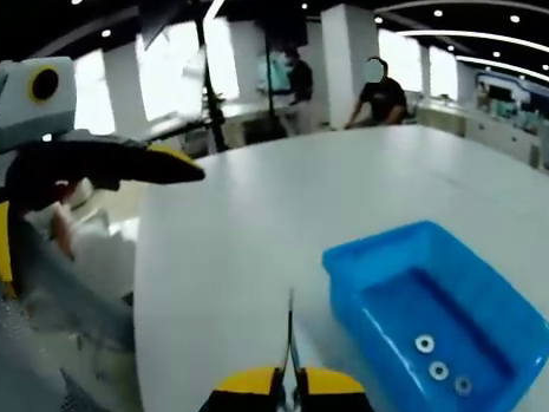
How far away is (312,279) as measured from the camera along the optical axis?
0.768ft

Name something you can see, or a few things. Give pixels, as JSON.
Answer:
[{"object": "container", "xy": [496, 350]}]

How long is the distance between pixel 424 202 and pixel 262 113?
1.87m

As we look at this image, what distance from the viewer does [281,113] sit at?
223.3cm

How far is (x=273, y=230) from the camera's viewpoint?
31.9 cm

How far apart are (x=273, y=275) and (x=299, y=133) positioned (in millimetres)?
2101

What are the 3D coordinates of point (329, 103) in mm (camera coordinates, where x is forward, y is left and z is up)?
(4022, -927, 1814)

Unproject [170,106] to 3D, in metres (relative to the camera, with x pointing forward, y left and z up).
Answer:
(3.633, 1.691, 1.674)

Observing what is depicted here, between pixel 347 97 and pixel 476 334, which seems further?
pixel 347 97

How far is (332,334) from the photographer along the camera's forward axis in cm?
17.4

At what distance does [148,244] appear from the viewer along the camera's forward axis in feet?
1.08

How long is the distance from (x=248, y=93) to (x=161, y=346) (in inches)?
172.00

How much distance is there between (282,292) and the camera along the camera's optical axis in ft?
0.73

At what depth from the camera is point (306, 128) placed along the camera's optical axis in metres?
2.20

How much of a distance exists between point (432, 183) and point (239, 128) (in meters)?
2.59

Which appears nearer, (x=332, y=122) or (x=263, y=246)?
(x=263, y=246)

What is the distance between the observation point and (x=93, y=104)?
305.6 centimetres

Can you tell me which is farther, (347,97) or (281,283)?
(347,97)
